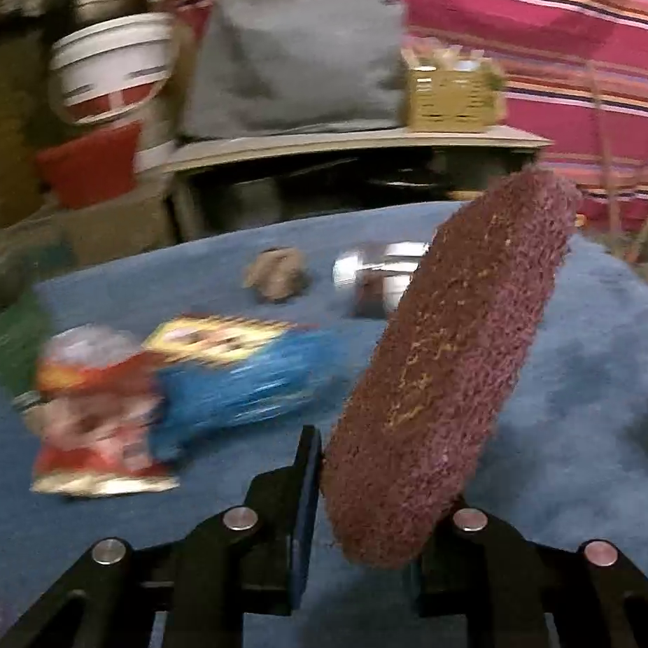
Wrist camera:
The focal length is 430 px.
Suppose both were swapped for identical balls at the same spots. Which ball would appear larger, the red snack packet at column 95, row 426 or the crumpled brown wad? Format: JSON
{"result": "the red snack packet"}

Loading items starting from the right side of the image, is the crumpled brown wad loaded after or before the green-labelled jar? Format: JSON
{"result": "before"}

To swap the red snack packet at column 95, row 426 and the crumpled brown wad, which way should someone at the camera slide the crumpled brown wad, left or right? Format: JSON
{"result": "left"}

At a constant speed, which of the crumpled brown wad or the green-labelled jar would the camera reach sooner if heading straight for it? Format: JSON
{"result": "the green-labelled jar"}

